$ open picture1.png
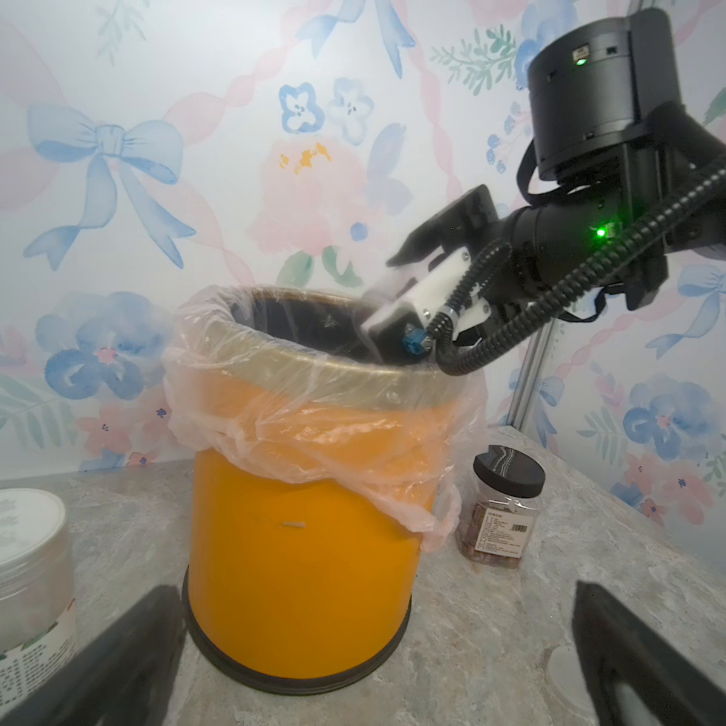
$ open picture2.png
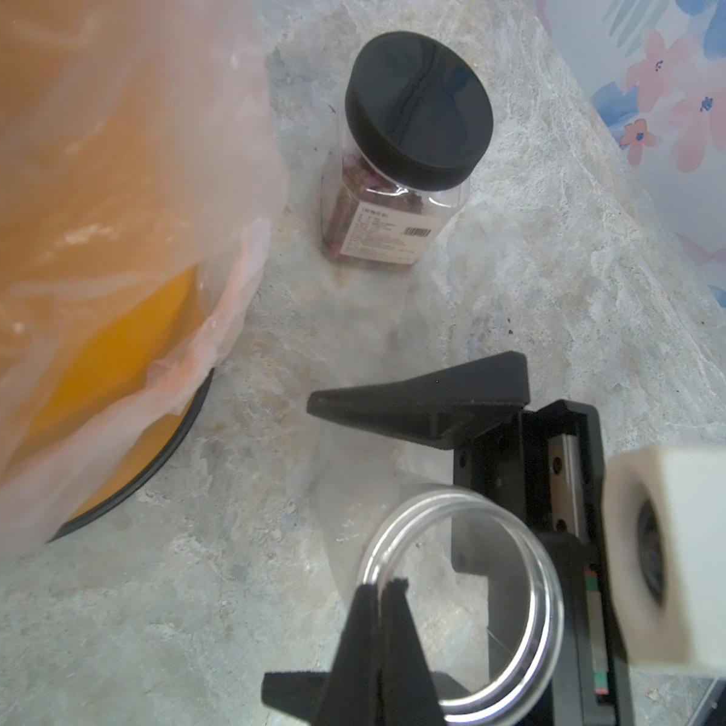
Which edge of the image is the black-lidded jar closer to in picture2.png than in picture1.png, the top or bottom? top
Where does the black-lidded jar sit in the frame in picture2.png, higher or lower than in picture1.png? higher
